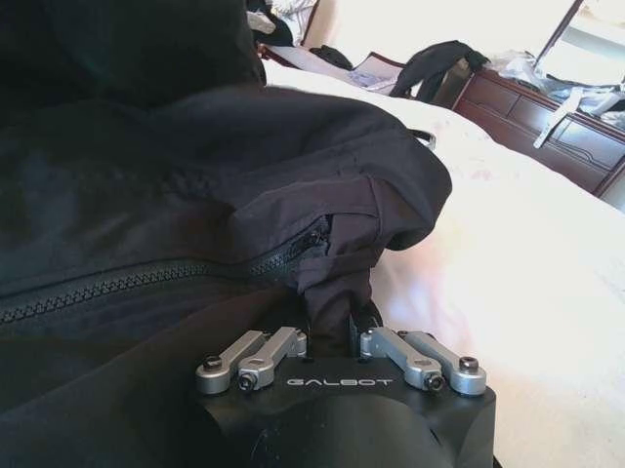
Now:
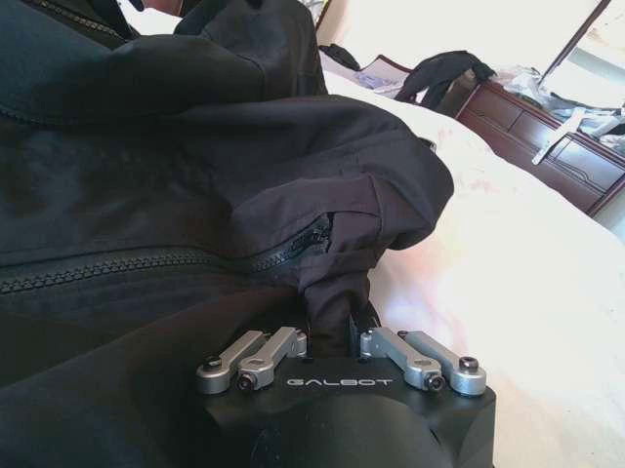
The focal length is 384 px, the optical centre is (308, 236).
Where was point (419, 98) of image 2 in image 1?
[414, 92]
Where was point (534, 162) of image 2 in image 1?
[536, 146]
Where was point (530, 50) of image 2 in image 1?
[522, 34]
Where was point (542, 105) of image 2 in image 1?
[539, 88]
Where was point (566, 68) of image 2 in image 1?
[561, 49]
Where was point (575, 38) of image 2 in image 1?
[567, 18]
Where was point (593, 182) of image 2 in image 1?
[597, 161]
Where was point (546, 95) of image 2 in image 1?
[542, 77]
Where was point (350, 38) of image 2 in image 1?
[340, 37]
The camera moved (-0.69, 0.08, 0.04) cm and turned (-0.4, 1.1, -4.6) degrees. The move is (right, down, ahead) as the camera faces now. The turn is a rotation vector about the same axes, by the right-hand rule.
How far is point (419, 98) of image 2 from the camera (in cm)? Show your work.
In image 1: (414, 92)
Lens distortion: small
With the camera's turn undone = (414, 92) rotated by (0.4, -1.1, 4.6) degrees = (418, 98)
Disparity in x = 418 - 419 = -1 px, too small to triangulate
Estimated depth ~ 273.9 cm
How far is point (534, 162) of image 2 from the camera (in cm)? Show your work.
In image 1: (536, 146)
Lens distortion: small
With the camera's turn undone = (536, 146) rotated by (0.4, -1.1, 4.6) degrees = (533, 162)
Disparity in x = 533 - 534 = -1 px, too small to triangulate
Estimated depth ~ 255.0 cm
